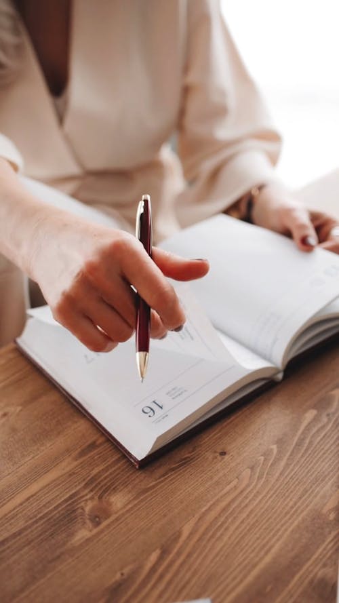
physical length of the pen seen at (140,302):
0.13 m
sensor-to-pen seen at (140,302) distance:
0.63 m
